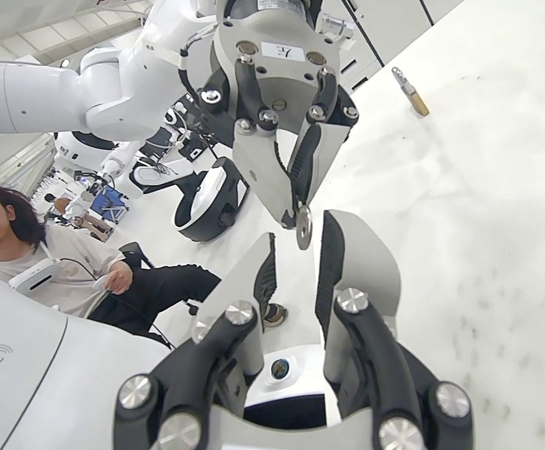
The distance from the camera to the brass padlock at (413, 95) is 35.4 cm.
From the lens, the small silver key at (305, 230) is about 13.5 cm away.
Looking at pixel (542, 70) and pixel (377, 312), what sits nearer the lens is pixel (377, 312).
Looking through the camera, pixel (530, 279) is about 17.7 cm away.
